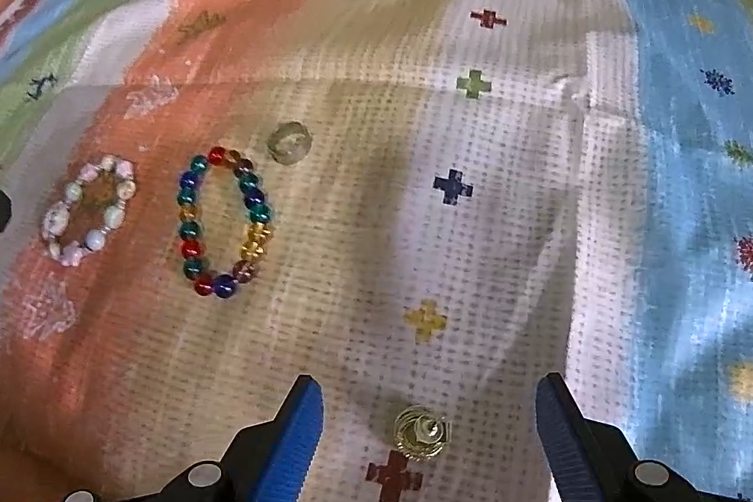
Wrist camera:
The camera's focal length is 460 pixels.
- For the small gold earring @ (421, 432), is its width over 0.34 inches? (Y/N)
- Y
